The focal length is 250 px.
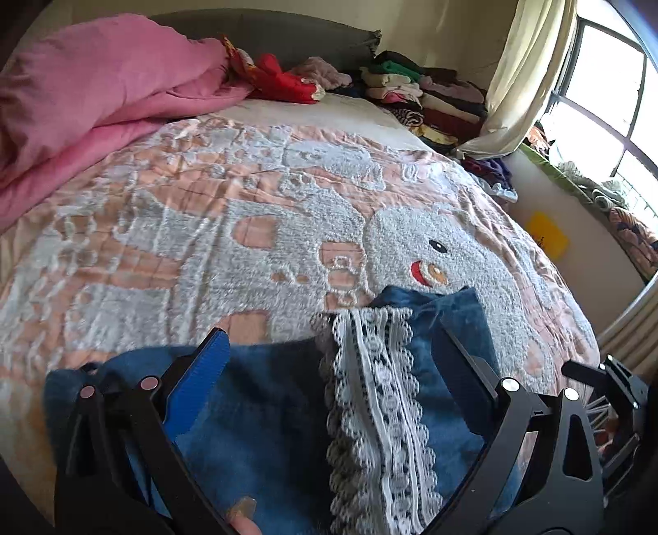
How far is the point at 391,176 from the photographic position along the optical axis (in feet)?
1.488

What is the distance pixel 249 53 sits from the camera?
127.6cm

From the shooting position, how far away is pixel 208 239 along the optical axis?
23.0cm

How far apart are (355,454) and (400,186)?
0.426 meters

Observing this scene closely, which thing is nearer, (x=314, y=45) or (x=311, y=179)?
(x=311, y=179)

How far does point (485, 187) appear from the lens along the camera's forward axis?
1.265 meters

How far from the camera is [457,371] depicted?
0.083 m

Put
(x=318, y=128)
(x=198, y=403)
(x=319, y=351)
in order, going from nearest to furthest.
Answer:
(x=198, y=403), (x=319, y=351), (x=318, y=128)

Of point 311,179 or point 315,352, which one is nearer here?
point 315,352

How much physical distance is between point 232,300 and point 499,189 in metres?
1.583

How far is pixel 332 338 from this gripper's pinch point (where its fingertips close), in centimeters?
1.9

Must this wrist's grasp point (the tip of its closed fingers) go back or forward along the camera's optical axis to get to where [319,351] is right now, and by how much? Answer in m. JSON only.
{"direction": "forward", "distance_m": 0.030}

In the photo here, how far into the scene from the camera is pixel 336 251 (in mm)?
265

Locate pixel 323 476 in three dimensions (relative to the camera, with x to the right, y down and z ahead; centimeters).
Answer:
(-0.3, 12.6, 10.9)

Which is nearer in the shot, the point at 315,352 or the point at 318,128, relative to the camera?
the point at 315,352

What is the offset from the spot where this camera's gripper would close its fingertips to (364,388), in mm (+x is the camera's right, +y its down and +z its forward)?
(22, 39, 4)

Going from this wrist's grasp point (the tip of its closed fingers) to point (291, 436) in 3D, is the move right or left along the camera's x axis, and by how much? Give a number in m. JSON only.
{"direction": "left", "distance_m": 0.021}

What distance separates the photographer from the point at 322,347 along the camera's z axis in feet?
0.494

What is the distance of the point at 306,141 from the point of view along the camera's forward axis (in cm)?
49.1

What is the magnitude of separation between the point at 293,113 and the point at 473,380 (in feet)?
2.804

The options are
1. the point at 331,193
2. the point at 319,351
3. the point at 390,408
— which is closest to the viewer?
the point at 390,408

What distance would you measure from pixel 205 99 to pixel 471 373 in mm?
783

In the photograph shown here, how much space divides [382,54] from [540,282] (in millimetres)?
1815

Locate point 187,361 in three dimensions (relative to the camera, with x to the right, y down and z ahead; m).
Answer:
(-0.051, 0.036, 0.077)

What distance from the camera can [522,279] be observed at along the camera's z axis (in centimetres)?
32.7

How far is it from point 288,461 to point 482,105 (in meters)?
2.211

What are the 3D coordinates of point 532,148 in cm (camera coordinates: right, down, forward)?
(154.5, -85.8, 129.6)
